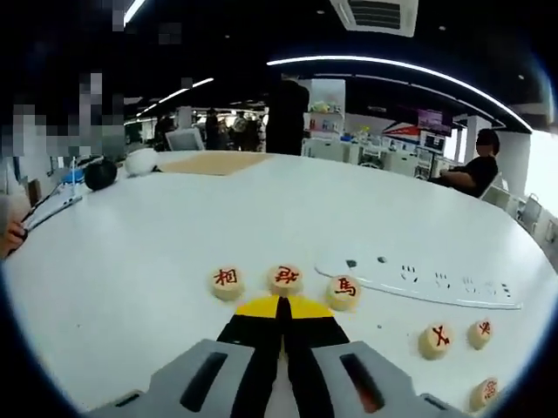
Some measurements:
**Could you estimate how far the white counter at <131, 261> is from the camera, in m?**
0.140 metres

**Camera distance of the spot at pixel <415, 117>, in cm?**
352.9 centimetres

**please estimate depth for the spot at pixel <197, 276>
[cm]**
13.9 centimetres

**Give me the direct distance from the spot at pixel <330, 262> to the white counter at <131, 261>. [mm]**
206 millimetres

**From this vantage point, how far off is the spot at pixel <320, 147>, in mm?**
2783 millimetres

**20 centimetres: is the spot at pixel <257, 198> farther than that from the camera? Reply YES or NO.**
YES

